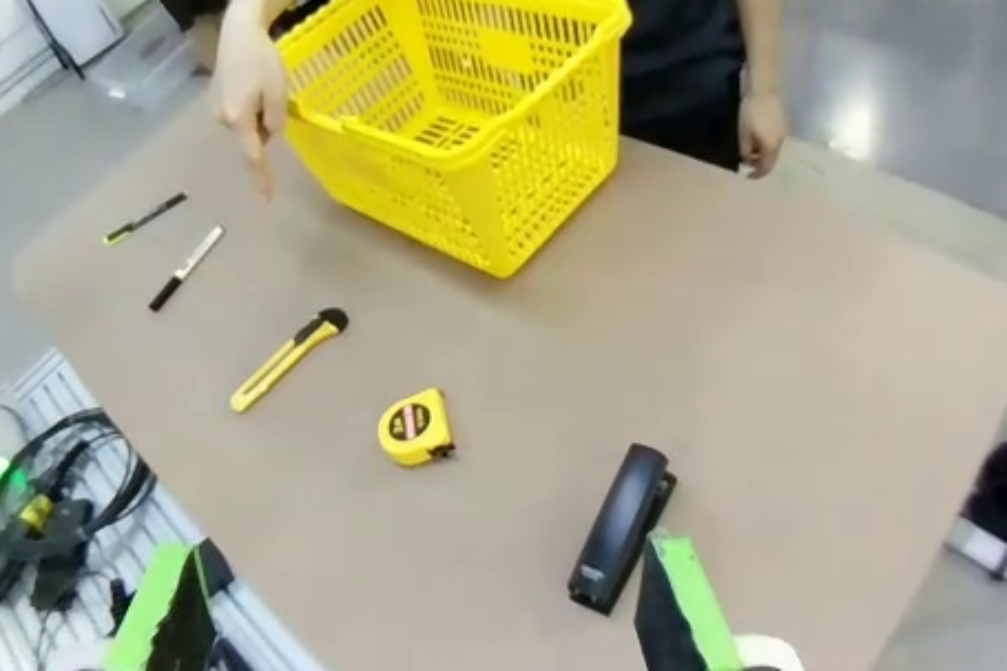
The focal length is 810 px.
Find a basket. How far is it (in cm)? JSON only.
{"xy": [452, 111], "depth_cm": 96.8}
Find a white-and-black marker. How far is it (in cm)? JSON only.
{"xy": [178, 277], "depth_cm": 93.9}
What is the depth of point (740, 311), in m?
0.654
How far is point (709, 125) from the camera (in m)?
0.968
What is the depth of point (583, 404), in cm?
64.8
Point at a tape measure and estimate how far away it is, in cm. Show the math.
Pixel: (414, 432)
Endpoints: (379, 442), (449, 419)
Size in pixels = sqrt((449 - 379)^2 + (442 - 419)^2) = 74 px
Physical size: about 6.1 cm
Distance from the camera = focal length * physical size / size in pixels = 810 * 6.1 / 74 = 66.8 cm
